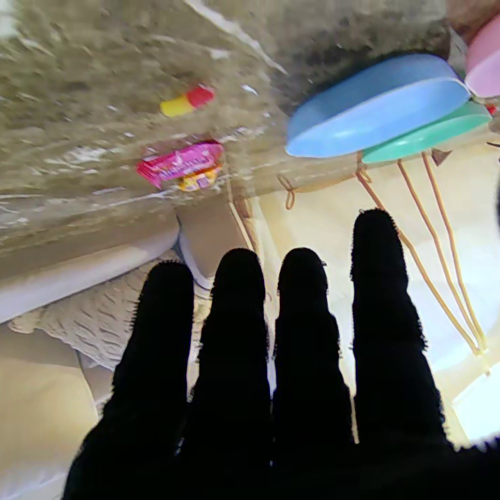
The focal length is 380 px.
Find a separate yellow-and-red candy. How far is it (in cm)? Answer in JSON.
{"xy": [187, 101], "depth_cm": 19.9}
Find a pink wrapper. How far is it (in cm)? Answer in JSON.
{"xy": [179, 163], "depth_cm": 28.6}
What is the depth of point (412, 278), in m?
0.68
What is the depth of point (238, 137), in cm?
28.5
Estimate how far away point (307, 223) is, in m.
0.64
